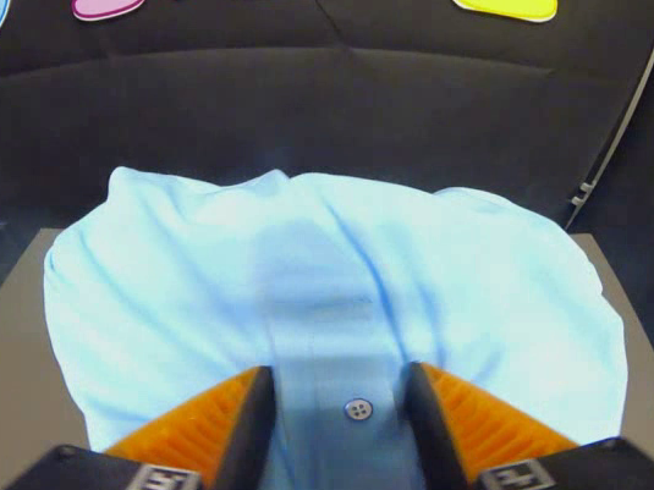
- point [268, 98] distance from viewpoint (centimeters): 49.7
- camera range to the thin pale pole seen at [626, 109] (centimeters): 47.7
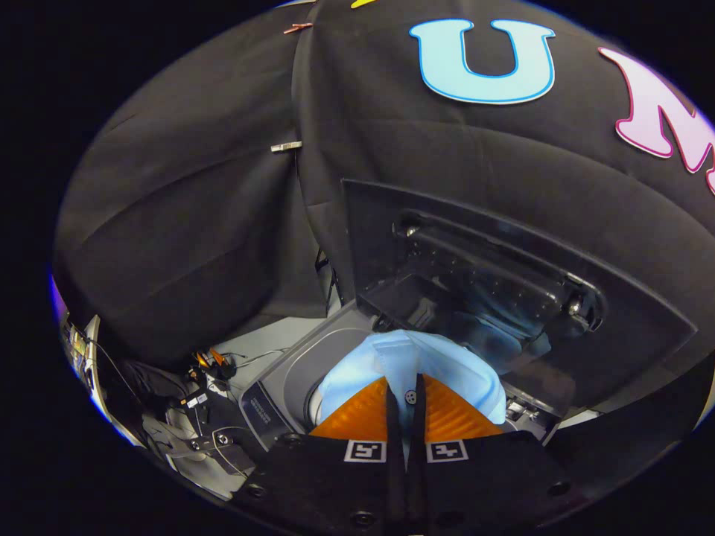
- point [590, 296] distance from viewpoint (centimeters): 10.7
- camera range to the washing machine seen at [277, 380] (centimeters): 27.7
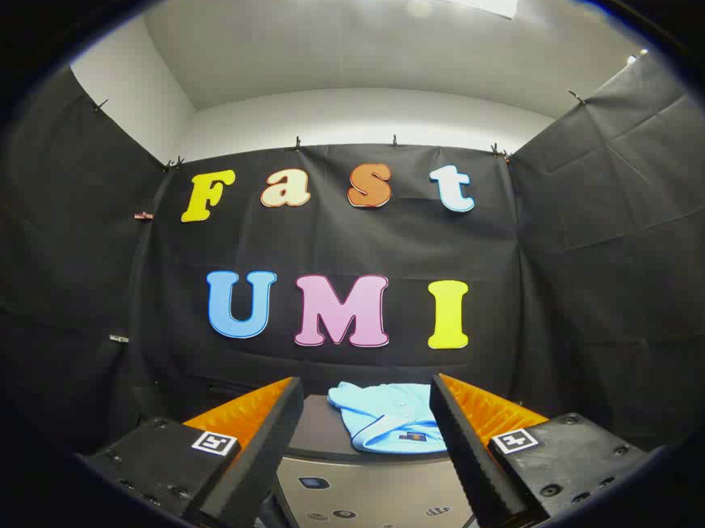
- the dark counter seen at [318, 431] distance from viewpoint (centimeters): 38.2
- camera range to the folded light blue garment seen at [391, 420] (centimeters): 35.1
